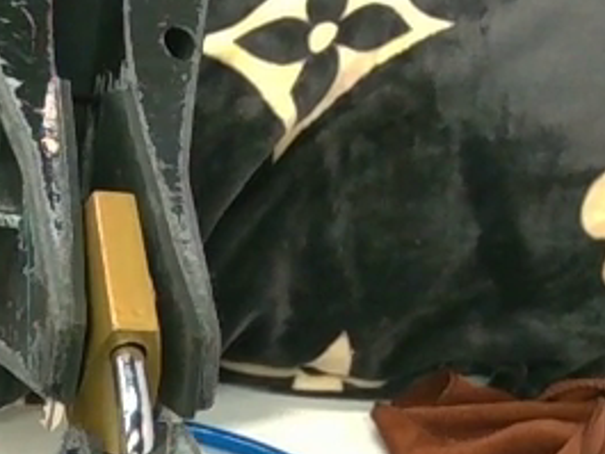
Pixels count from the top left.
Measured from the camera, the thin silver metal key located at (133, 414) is 13.1 cm away.
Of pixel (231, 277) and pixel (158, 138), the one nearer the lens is pixel (158, 138).
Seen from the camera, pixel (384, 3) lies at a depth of 60.9 cm.
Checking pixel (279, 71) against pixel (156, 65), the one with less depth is pixel (156, 65).
